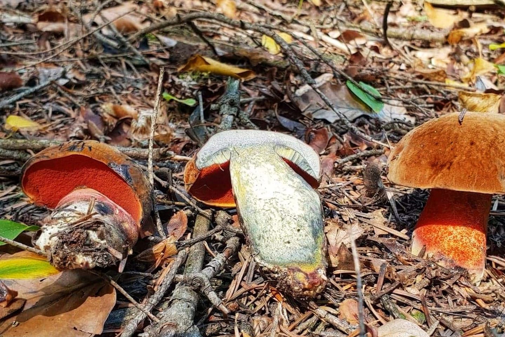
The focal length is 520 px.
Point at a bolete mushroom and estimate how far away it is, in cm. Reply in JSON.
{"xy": [465, 179], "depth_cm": 29.2}
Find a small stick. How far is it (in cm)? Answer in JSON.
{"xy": [151, 149], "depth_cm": 35.8}
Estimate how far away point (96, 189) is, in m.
0.330
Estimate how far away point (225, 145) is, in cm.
34.3
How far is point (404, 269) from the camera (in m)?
0.327
